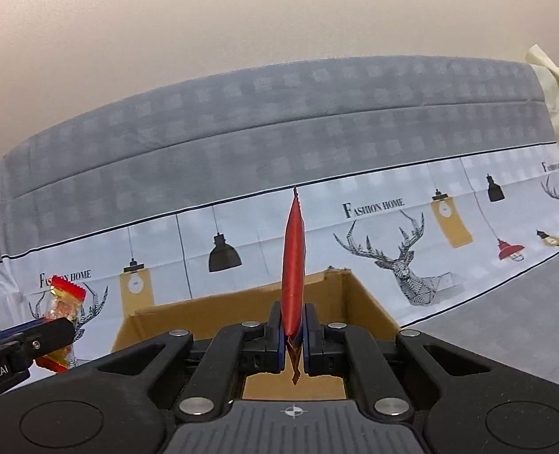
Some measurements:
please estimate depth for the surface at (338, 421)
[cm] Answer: 5.2
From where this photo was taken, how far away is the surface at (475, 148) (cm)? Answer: 67.6
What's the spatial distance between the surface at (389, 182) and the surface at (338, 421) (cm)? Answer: 63.4
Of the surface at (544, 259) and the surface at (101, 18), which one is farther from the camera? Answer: surface at (101, 18)
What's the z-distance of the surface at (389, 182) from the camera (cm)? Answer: 63.7
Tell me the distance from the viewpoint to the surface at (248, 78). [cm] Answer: 61.6
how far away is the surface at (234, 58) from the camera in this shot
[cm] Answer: 72.2
